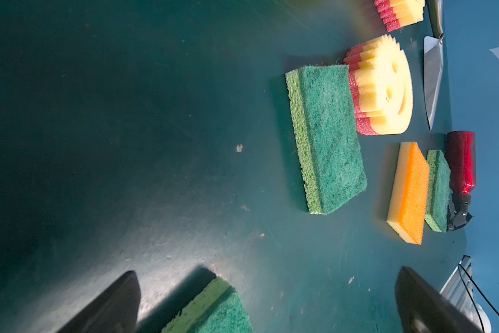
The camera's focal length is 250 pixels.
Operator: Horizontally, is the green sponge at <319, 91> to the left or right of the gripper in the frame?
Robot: right
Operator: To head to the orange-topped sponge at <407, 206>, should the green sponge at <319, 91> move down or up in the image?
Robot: down
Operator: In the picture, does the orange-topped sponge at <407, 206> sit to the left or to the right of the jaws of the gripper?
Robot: right
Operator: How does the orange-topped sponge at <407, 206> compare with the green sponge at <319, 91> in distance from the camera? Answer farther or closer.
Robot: farther
